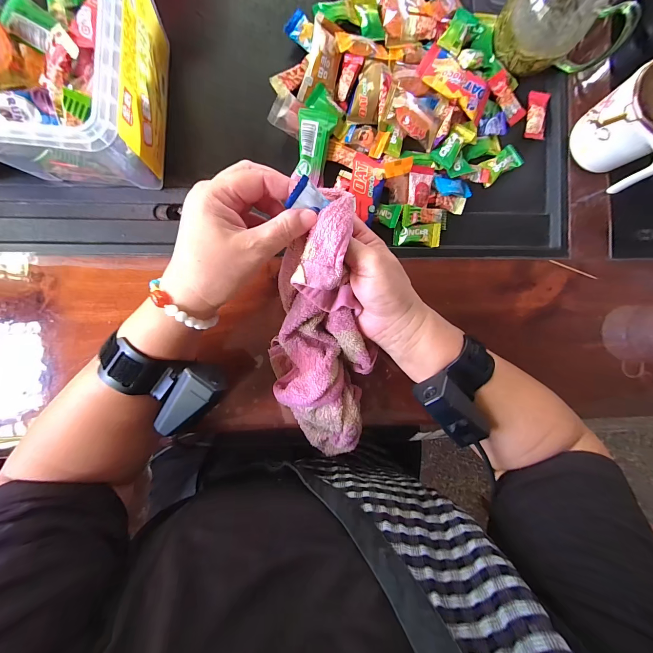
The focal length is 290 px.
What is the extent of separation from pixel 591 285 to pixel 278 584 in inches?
17.03

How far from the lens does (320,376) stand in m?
0.261

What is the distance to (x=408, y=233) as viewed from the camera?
326 millimetres

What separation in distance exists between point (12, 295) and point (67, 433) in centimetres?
17.6

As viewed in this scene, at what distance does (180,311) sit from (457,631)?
26.7 centimetres

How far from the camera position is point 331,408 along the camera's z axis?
276 millimetres

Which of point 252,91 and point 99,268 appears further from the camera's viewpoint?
point 252,91

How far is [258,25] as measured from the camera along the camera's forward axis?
0.322 m

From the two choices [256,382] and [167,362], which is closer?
[167,362]

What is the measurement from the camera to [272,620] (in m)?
0.181

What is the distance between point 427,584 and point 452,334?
184 mm

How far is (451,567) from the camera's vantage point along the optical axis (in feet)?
0.692

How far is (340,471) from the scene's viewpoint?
0.304 m

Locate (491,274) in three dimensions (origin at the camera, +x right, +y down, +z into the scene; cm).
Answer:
(18.4, -5.8, 32.8)

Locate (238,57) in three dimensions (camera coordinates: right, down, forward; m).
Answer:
(-0.097, -0.295, 0.323)

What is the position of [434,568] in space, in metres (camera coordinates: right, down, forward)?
(0.077, 0.172, 0.208)

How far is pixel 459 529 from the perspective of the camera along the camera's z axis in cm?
23.5

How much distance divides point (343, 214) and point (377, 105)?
0.597 feet

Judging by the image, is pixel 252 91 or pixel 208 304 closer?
pixel 208 304

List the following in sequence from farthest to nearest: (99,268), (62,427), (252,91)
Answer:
(252,91), (99,268), (62,427)

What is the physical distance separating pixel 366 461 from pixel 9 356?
76.4cm

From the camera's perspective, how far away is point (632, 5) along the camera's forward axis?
0.260 meters

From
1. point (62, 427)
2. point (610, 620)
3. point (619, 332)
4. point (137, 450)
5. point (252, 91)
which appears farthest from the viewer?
point (619, 332)
